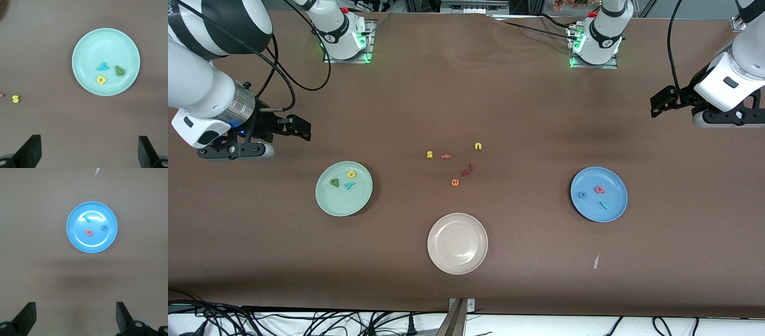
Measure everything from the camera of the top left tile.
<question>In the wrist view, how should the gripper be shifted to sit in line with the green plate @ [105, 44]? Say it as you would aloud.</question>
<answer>right one inch; up five inches</answer>
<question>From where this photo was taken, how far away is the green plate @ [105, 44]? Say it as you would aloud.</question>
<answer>nineteen inches</answer>
